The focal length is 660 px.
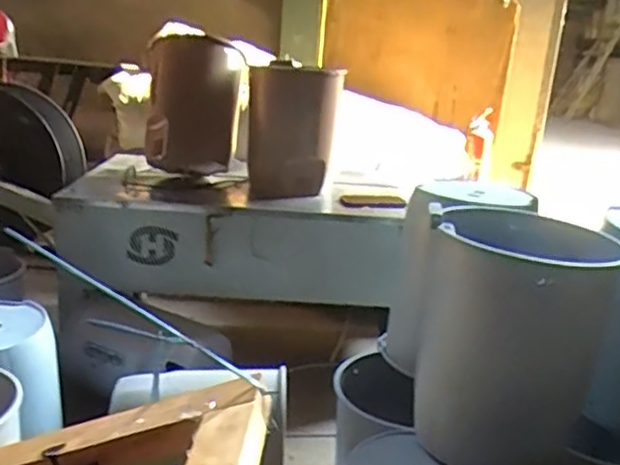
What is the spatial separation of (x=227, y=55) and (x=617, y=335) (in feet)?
3.88

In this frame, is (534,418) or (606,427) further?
(606,427)

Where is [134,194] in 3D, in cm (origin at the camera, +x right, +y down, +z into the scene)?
(-48.4, -10.6, 181.6)

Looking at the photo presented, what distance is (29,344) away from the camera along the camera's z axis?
130.8cm

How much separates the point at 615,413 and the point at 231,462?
2.808 feet

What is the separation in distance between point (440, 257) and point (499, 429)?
24.5cm

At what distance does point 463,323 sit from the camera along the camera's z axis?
906 mm

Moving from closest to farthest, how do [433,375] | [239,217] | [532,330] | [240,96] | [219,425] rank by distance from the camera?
1. [219,425]
2. [532,330]
3. [433,375]
4. [239,217]
5. [240,96]

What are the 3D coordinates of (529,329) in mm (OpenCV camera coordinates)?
(284, 126, 857)

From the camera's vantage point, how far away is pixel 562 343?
34.18 inches

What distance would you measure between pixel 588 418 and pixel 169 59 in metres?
1.18

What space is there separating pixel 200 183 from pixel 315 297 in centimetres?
48.3

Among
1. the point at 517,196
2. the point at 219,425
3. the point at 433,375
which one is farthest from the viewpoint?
the point at 517,196

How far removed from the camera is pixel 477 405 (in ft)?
2.93

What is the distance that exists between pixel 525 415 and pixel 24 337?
93.6 centimetres

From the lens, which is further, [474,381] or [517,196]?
[517,196]

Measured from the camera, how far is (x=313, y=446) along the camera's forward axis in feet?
5.12

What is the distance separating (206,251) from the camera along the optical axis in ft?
5.36

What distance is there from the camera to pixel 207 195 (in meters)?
1.78

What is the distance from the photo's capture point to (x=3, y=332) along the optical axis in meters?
1.34

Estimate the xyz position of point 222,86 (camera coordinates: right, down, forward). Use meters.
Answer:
(-0.252, -0.418, 1.892)

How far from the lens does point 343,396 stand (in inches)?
45.21

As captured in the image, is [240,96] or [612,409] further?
[240,96]
